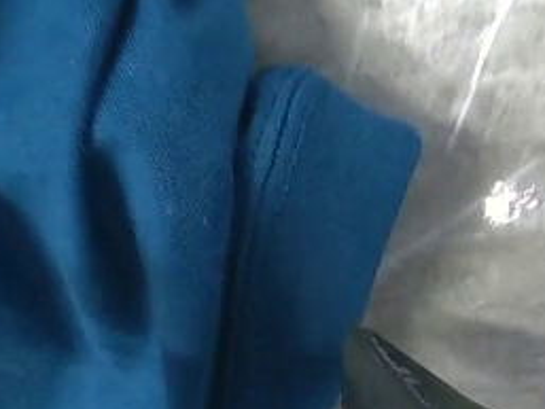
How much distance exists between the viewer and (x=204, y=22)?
139 millimetres

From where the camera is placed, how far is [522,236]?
0.155 metres

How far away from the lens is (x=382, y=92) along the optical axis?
16.2 cm

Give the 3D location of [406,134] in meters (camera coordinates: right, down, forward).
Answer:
(0.022, -0.012, 0.146)

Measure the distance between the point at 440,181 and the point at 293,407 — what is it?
5.1 centimetres

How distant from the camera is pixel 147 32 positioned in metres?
0.133

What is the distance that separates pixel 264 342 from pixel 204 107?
45mm

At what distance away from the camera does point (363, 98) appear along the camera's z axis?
0.537 feet

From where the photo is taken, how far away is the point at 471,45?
0.152m

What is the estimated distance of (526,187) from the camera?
0.153 meters

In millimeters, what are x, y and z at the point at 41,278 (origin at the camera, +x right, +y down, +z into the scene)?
(-44, 14, 155)

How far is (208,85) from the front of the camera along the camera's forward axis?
138 mm

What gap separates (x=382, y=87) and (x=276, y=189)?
34mm

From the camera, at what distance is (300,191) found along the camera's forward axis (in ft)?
0.475

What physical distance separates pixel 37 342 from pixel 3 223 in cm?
3.0

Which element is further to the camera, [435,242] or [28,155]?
[435,242]

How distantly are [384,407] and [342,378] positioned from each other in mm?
45

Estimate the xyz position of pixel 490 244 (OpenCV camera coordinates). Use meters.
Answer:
(0.040, 0.008, 0.158)
